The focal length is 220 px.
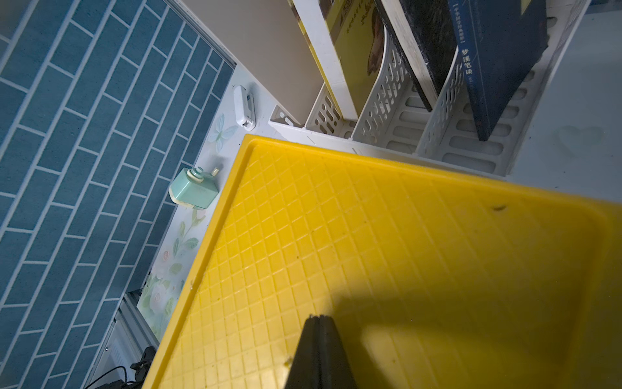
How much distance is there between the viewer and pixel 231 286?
131mm

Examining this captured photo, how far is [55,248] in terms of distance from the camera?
492mm

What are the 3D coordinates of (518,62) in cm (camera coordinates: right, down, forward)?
(23.1, -14.7, 24.7)

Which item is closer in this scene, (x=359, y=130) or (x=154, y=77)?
(x=359, y=130)

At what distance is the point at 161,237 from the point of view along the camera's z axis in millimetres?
662

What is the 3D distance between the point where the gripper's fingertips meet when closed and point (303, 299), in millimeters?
14

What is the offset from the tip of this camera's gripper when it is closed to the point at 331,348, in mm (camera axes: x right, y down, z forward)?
(5, -4, -21)

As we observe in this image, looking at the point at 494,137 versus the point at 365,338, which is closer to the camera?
the point at 365,338

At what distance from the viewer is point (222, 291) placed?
0.13 metres

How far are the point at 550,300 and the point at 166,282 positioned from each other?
2.182ft

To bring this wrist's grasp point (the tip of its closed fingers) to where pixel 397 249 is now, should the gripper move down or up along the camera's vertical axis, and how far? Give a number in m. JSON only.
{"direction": "up", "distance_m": 0.032}

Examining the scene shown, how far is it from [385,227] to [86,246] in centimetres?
73.8

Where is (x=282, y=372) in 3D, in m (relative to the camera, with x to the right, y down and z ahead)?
(-0.015, 0.074, 0.101)

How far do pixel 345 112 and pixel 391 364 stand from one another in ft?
1.05

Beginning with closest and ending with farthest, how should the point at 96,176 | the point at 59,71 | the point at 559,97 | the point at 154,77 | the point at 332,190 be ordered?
the point at 332,190, the point at 559,97, the point at 59,71, the point at 96,176, the point at 154,77

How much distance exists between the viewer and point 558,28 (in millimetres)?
275

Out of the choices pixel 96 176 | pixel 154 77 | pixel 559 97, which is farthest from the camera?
pixel 154 77

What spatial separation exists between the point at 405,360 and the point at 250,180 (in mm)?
121

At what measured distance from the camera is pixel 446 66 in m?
0.27

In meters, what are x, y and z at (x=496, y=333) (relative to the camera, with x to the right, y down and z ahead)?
(0.059, 0.040, 0.070)

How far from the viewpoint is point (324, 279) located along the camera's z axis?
0.10m

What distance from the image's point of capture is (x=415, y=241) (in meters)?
0.09

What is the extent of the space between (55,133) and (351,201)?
2.175 feet

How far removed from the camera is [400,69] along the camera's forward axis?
0.32 m

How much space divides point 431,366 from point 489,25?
0.26 m

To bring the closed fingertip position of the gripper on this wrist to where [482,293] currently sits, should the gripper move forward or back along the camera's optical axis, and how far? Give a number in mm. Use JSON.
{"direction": "back", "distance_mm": 21}

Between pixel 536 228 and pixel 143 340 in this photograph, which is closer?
pixel 536 228
